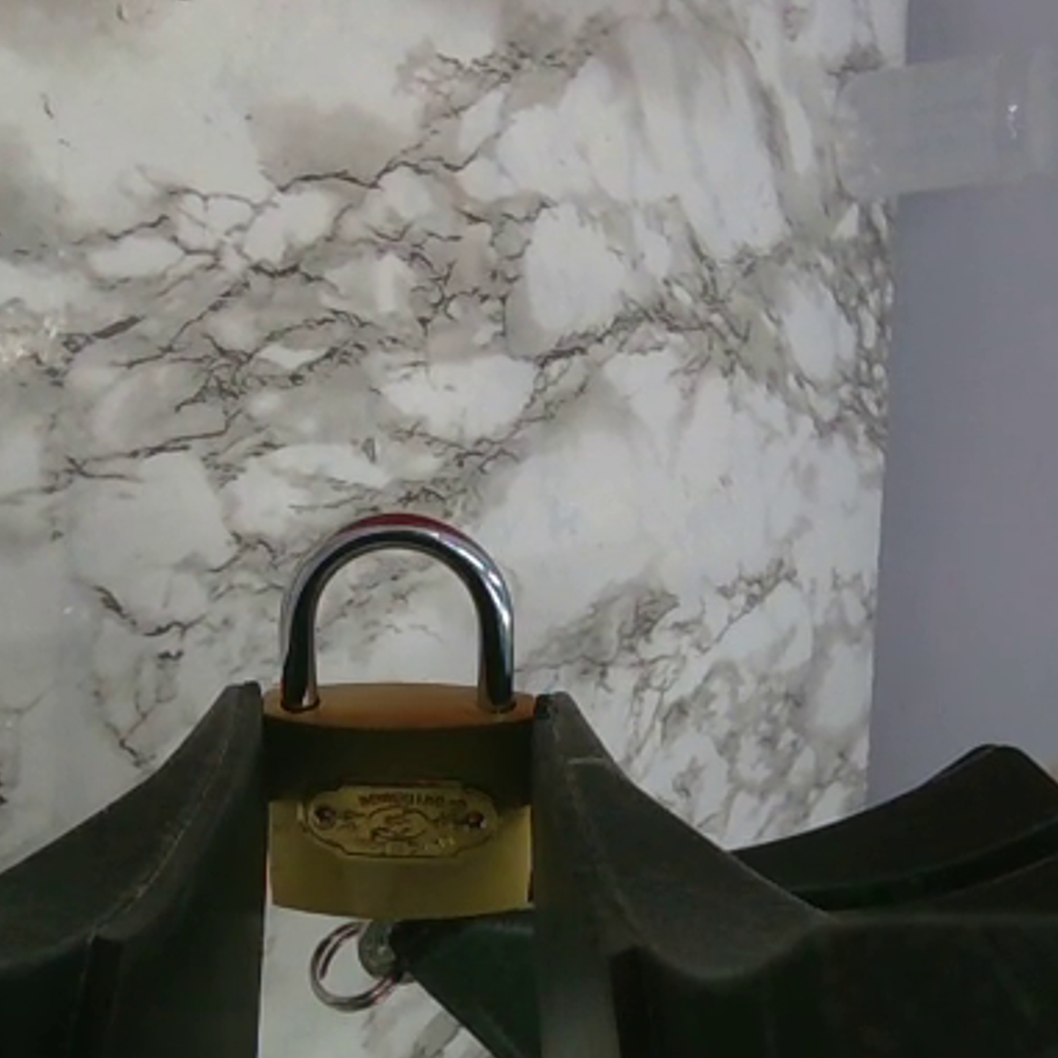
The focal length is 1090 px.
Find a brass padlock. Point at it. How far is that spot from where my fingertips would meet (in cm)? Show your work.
Where the fingertips would meet: pixel (407, 720), depth ≈ 14.9 cm
Brass padlock: pixel (401, 820), depth ≈ 14.6 cm
Ahead = object depth - fingertip depth = 14.6 - 14.9 = -0.3 cm
Right of the fingertips ≈ -0.1 cm
Down from the fingertips ≈ 1.3 cm
Total distance = √(ahead² + right² + down²) = √((-0.3)² + (-0.1)² + 1.3²) = 1.3 cm
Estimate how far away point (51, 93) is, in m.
0.21
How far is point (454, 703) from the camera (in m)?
0.15
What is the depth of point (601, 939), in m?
0.07
